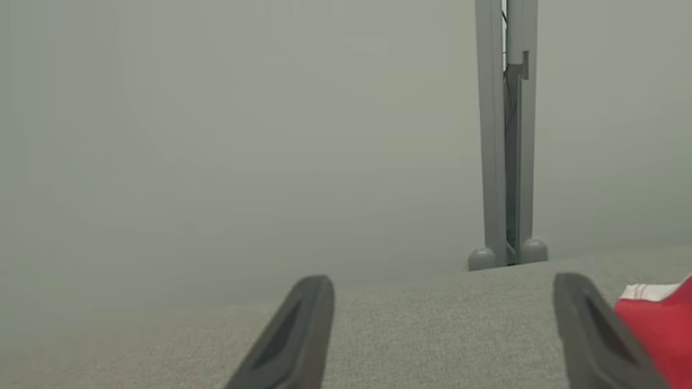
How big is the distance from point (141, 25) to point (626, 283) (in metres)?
0.58

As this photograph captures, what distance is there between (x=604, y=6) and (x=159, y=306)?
0.71 m

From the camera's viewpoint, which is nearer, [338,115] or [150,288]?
[338,115]

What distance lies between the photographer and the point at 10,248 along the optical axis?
80.8 cm

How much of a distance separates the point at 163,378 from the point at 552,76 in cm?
55.2

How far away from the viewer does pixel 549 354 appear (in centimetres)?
34.1

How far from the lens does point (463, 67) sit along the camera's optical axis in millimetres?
676

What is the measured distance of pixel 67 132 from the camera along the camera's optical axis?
29.12 inches

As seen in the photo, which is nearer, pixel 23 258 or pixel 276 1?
pixel 276 1

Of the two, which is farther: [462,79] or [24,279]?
[24,279]

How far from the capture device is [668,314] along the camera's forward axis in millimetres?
312

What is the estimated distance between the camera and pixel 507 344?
0.36m

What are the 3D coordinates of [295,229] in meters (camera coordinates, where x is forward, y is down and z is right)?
(0.772, 0.049, -0.066)

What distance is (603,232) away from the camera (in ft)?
2.49

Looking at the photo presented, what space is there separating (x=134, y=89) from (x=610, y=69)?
0.58 meters

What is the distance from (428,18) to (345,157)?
0.648 ft

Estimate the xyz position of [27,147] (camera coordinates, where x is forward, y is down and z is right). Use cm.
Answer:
(75.0, -5.4, -37.9)

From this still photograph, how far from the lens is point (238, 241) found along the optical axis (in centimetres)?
78.4

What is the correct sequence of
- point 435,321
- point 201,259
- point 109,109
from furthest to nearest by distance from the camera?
1. point 201,259
2. point 109,109
3. point 435,321

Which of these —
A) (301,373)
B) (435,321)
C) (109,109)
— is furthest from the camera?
(109,109)

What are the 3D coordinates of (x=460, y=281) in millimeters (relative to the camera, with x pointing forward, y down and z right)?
(469, 75, 99)

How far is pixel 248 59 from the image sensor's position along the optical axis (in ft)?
2.27

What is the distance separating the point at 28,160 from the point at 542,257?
0.68 metres
